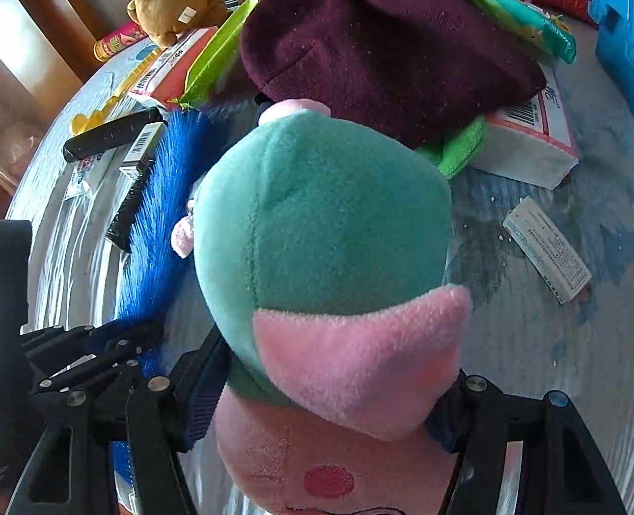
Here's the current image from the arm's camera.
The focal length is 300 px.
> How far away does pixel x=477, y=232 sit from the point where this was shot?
0.184 m
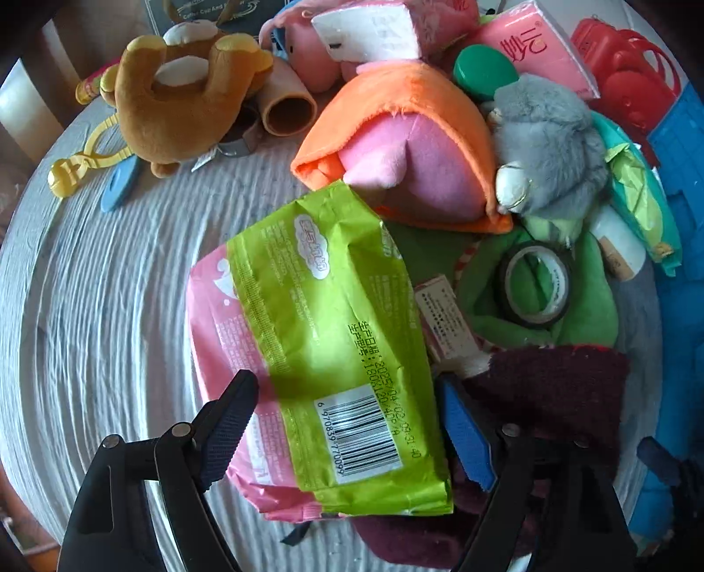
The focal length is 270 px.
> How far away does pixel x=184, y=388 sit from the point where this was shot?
0.141 m
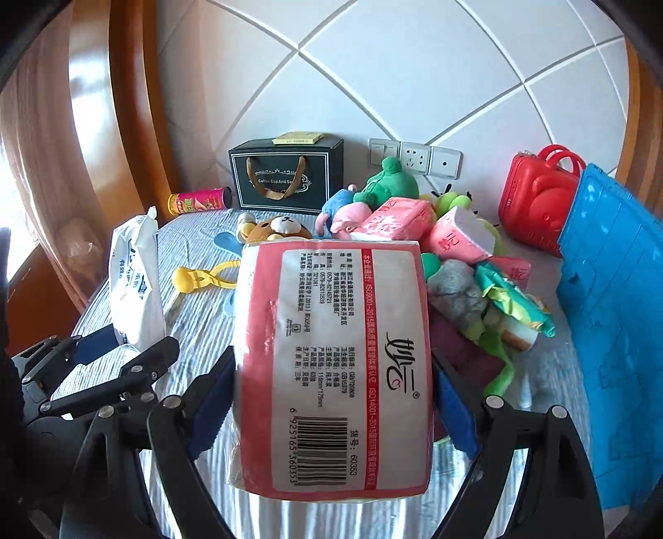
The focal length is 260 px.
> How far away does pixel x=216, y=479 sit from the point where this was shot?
0.220 m
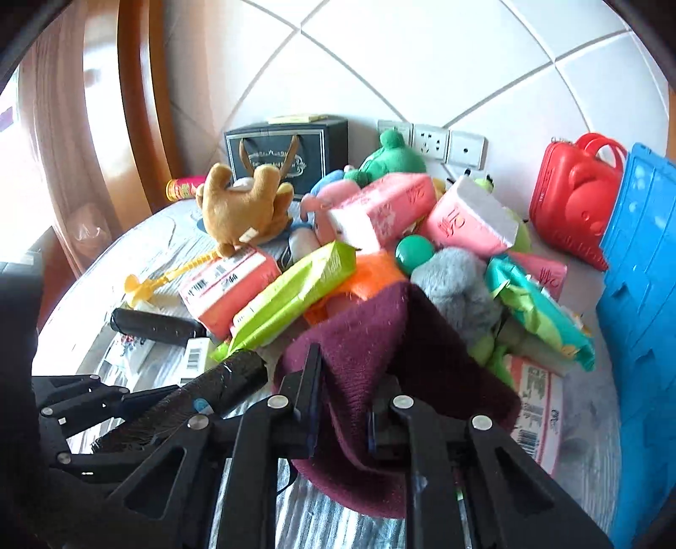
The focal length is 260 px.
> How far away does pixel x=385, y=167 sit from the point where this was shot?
0.376 m
